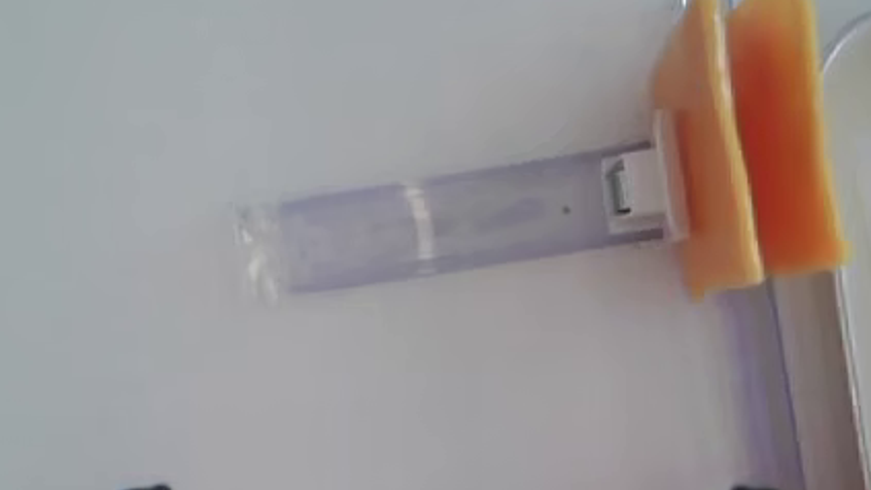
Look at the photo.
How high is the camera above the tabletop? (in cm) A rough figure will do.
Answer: 36cm
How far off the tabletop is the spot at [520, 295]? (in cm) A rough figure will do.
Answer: 0cm
